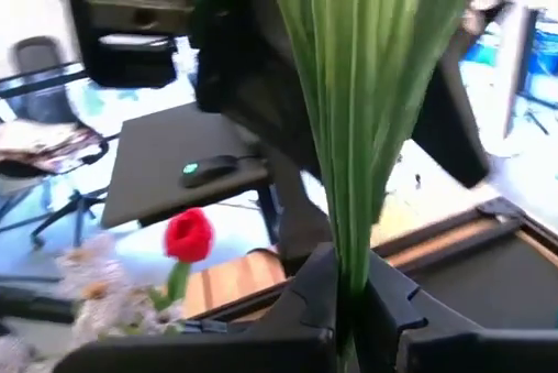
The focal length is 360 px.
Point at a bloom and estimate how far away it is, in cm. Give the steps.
Position in the image: (190, 231)
Opposite edges: (188, 210), (188, 262)
Size in the image = 262 - 210 = 52 px
Actual size ≈ 3.5 cm
Depth = focal length * actual size / size in the image = 360 * 3.5 / 52 = 24.2 cm
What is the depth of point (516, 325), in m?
0.465
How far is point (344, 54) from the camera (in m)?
0.070
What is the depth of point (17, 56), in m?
2.072
